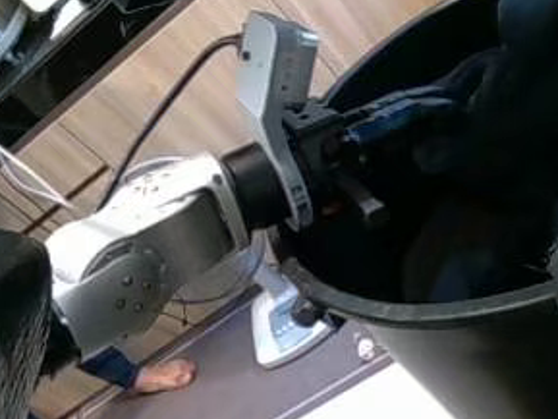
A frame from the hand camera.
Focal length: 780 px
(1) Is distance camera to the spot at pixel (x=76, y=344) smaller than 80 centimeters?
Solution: Yes.
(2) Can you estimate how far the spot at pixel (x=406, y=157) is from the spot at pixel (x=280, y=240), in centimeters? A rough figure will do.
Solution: 9 centimeters.
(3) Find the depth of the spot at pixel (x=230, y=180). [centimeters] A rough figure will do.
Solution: 38 centimeters.
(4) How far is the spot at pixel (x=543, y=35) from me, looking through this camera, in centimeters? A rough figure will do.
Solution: 38 centimeters.
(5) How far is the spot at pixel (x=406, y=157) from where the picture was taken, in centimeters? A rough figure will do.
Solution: 44 centimeters.
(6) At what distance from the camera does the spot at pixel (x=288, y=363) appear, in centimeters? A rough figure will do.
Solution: 146 centimeters.
